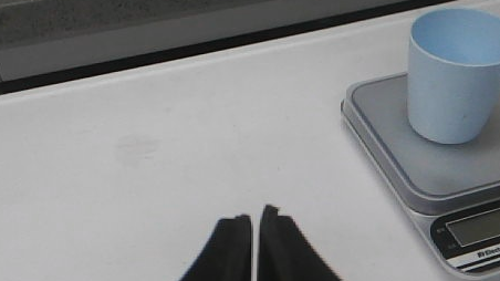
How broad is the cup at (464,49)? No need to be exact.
Around 68 millimetres across.
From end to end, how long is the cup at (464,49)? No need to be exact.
About 102 millimetres.
